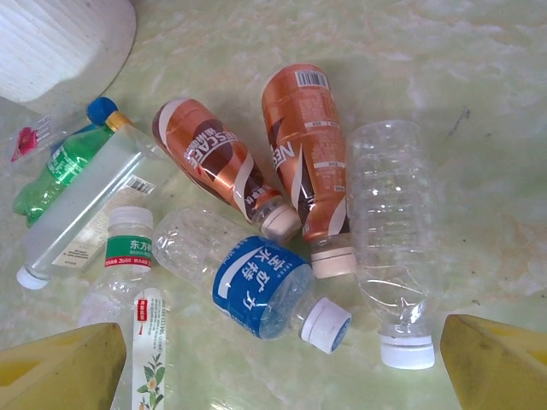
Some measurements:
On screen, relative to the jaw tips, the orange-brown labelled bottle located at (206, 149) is higher.
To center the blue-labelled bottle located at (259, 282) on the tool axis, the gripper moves 13 millimetres to the left and 63 millimetres down.
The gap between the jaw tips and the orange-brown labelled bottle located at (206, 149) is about 210 millimetres.
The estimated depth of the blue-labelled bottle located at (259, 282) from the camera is 215 millimetres.
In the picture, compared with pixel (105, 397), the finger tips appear higher.
